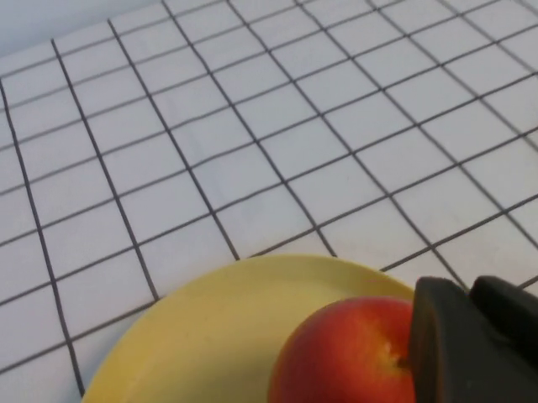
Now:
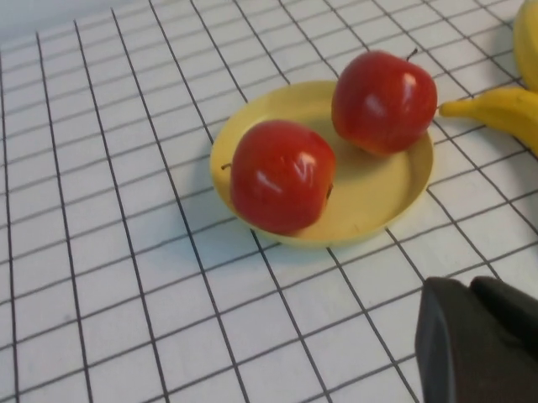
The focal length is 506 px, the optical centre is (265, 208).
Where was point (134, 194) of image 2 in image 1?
out of view
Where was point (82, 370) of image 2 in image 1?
out of view
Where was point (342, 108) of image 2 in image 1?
out of view
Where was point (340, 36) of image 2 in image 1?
[306, 128]
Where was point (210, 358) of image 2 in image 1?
out of view
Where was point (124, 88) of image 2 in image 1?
out of view
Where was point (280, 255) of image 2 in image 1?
out of view
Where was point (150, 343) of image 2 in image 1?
out of view
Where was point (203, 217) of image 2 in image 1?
out of view
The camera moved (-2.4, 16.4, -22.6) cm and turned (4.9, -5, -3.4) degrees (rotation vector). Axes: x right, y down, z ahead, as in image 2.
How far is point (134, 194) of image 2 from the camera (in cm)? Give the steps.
Match in image 1: out of view, so can't triangulate
Depth ≈ 44.8 cm
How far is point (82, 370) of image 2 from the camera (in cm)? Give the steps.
Match in image 1: out of view, so can't triangulate
Depth ≈ 35.0 cm
